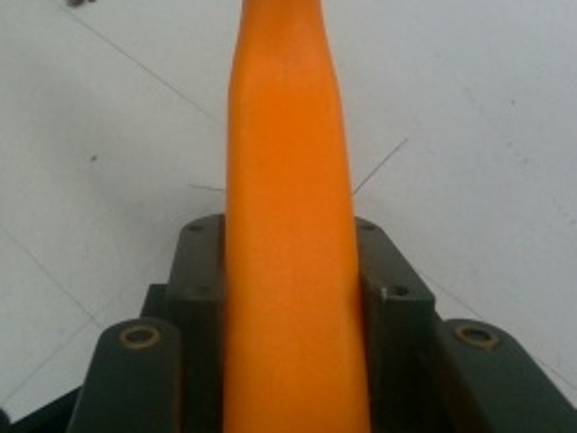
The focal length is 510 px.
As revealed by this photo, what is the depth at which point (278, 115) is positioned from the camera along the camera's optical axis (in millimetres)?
97

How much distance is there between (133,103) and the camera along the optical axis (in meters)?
0.214

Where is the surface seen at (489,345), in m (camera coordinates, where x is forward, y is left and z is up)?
(0.072, -0.027, -0.018)

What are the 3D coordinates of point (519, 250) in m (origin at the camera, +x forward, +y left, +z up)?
(0.201, -0.086, -0.013)

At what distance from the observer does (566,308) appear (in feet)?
0.628

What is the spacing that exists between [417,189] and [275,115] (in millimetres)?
123

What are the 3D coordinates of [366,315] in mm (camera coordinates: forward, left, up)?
(82, -12, -16)

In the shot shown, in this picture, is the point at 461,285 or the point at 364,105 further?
the point at 364,105

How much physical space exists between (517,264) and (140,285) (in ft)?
0.458

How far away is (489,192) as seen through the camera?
21.1cm

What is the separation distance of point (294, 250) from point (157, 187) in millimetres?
124

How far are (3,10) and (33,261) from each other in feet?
0.444

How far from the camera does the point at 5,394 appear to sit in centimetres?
15.7

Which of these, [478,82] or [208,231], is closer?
[208,231]

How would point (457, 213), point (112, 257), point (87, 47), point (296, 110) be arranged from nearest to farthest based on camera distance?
point (296, 110) < point (112, 257) < point (457, 213) < point (87, 47)

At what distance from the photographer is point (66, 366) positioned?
16.3cm

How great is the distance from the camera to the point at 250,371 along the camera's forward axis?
0.253ft

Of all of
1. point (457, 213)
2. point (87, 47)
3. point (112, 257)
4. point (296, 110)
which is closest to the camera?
point (296, 110)

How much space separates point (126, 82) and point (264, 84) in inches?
5.47

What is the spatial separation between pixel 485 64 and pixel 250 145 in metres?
0.184

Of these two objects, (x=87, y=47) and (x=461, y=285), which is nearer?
(x=461, y=285)

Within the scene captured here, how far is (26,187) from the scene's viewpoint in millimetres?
191

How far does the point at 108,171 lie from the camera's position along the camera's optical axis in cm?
19.8
